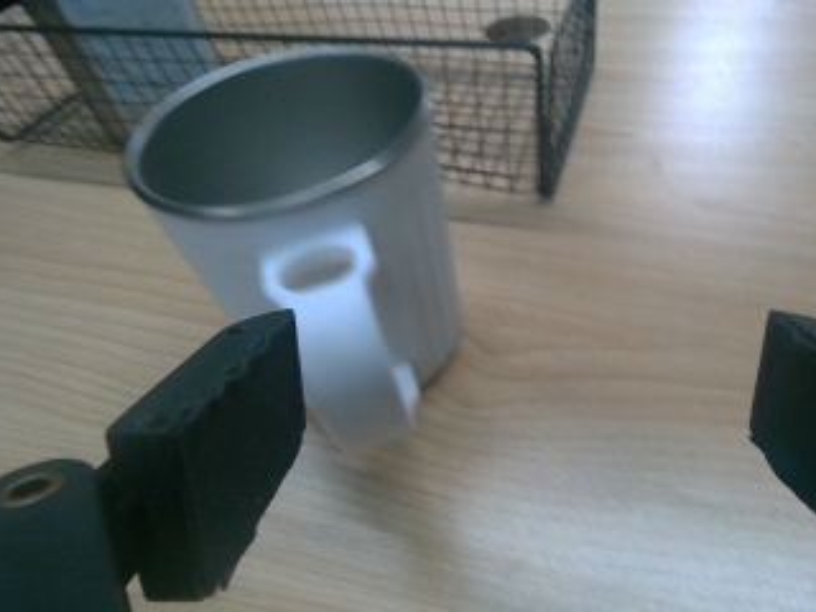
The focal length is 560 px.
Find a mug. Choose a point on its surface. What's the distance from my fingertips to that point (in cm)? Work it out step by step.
Where the fingertips would meet: pixel (522, 337), depth: about 11.2 cm
Mug: pixel (307, 230), depth: about 13.4 cm
Ahead = object depth - fingertip depth = 13.4 - 11.2 = 2.2 cm
Right of the fingertips: about -5.0 cm
Down from the fingertips: about -2.5 cm
Total distance = sqrt(ahead^2 + right^2 + down^2) = sqrt(2.2^2 + (-5.0)^2 + (-2.5)^2) = 6.0 cm
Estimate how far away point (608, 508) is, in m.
0.178
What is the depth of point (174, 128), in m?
0.171
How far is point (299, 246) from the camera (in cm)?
13.6
